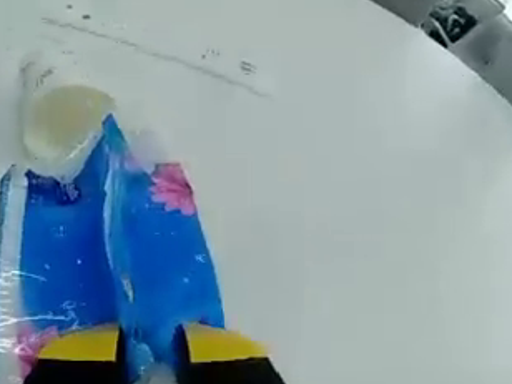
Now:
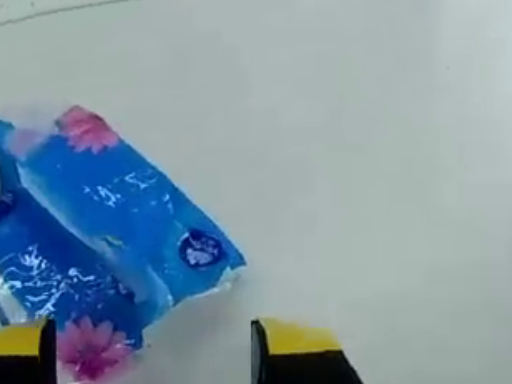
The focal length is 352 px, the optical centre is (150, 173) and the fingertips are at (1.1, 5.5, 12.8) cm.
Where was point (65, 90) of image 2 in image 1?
[176, 143]
